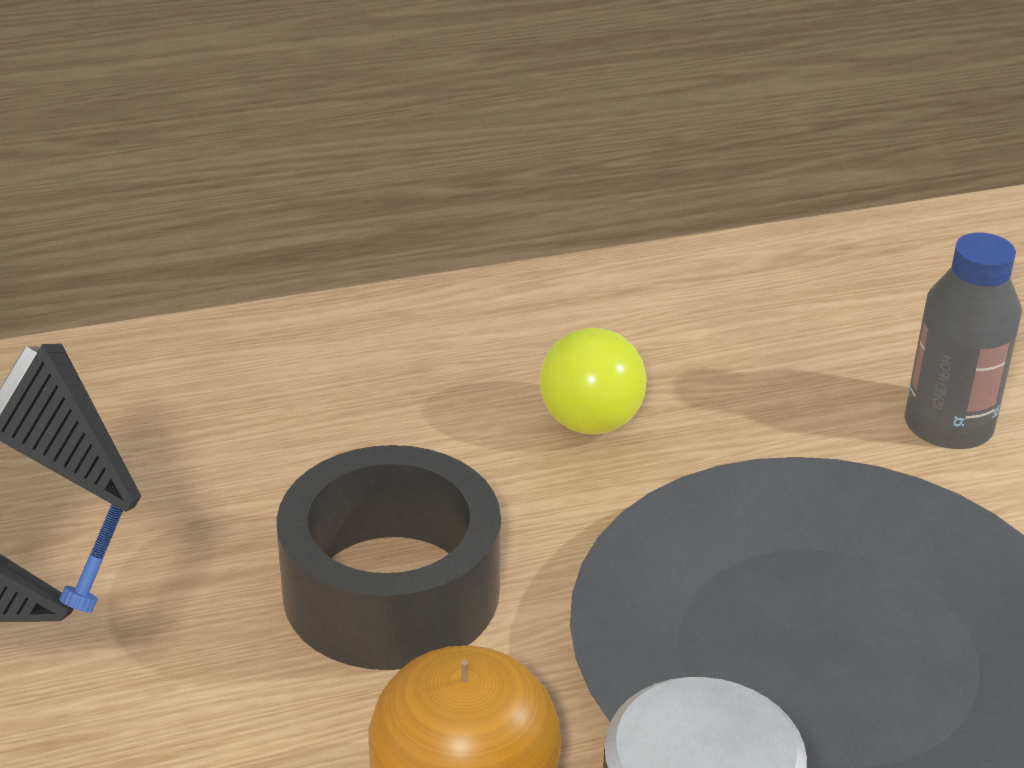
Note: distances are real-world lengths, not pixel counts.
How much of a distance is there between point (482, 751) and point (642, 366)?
296mm

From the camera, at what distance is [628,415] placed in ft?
3.144

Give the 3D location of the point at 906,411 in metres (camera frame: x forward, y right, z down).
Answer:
(0.991, 0.215, 0.015)

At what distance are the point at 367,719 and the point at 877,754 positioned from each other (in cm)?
22.7

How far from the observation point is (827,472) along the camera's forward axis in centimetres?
92.9

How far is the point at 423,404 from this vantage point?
0.998 meters

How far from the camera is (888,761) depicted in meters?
0.798

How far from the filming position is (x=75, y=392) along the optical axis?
0.613m

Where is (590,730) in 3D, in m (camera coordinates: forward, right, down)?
(0.815, 0.035, 0.155)

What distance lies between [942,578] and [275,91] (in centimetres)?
187.8

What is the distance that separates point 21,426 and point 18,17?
91.43 inches

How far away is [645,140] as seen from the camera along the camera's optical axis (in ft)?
8.251

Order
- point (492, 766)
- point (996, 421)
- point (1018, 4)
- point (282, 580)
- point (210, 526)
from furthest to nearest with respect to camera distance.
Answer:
point (1018, 4)
point (996, 421)
point (210, 526)
point (282, 580)
point (492, 766)

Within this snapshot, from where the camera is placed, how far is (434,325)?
1.056 metres

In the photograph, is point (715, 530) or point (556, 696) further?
point (715, 530)

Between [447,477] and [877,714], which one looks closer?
[877,714]

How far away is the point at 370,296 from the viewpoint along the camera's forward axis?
3.536 ft
